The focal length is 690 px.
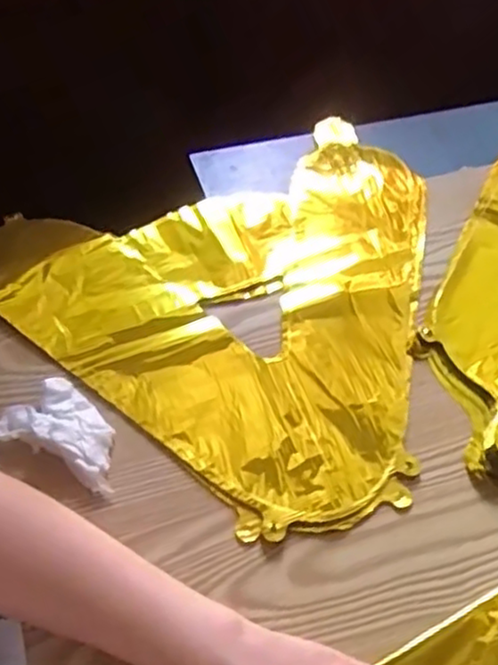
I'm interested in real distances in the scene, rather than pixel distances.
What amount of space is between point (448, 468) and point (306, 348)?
134mm

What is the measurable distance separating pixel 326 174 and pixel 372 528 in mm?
341

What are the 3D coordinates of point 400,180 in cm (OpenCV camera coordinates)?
(14.2, -14.2, 64.8)

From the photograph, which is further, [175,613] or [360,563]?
[360,563]

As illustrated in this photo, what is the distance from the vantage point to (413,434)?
1.656 ft

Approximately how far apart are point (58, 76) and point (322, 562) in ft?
2.82

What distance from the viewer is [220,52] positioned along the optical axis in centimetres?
108.7

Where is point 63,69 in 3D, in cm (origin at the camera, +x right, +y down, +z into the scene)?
(-27.6, -39.2, 102.5)

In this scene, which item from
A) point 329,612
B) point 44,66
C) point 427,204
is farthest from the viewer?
point 44,66

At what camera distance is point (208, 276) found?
562 mm

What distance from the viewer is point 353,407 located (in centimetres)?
51.1

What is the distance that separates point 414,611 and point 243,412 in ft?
0.56

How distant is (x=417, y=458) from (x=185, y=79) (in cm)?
82.4

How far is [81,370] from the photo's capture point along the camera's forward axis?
51.1 centimetres

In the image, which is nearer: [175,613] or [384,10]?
[175,613]

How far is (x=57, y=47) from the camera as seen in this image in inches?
38.90

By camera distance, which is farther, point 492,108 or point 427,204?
point 492,108

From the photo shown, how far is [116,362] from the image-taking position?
518 mm

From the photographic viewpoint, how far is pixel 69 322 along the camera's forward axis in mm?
530

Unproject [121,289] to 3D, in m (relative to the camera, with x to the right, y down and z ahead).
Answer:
(-0.101, -0.034, 0.548)

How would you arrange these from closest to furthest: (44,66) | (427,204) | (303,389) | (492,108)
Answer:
(303,389)
(427,204)
(492,108)
(44,66)

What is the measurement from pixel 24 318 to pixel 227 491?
0.21 meters

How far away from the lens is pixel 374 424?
19.85 inches
